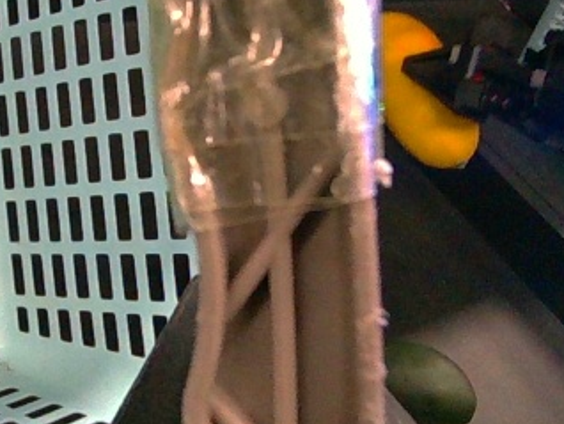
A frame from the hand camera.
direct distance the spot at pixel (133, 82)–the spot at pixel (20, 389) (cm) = 15
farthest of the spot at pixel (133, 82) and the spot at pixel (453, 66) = spot at pixel (453, 66)
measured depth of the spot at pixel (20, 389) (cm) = 31
